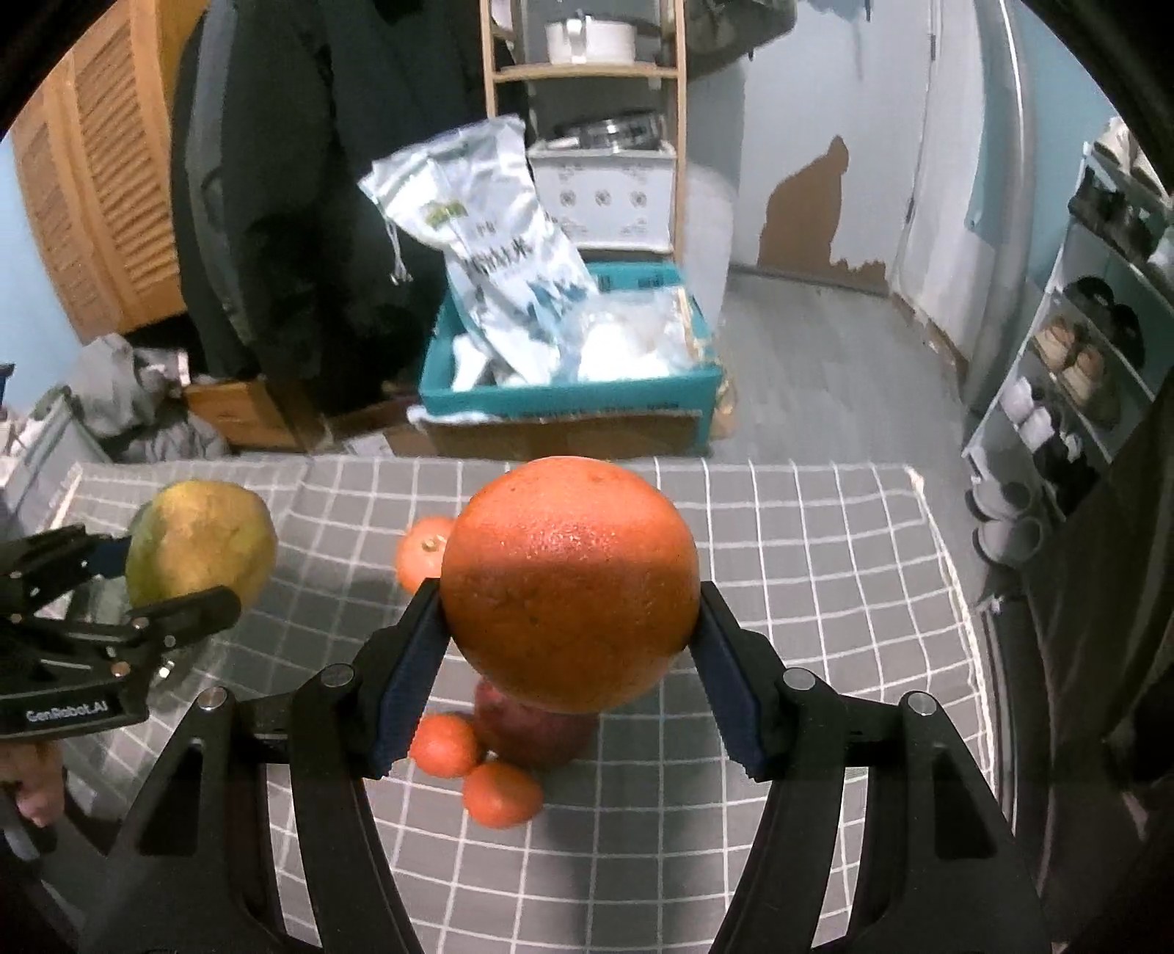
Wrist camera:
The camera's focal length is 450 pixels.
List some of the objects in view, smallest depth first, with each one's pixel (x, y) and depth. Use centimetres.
1. dark red fruit: [522, 735], 21.4 cm
2. white plastic bag: [468, 193], 46.8 cm
3. teal plastic crate: [695, 390], 49.4 cm
4. white storage box: [601, 199], 59.3 cm

